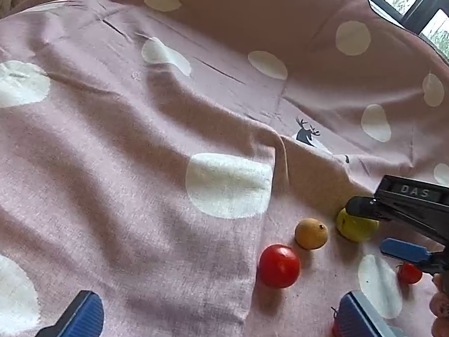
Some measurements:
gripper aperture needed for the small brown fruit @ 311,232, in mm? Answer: 27
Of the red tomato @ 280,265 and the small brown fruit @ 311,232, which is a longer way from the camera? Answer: small brown fruit
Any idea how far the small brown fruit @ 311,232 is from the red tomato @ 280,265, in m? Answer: 0.052
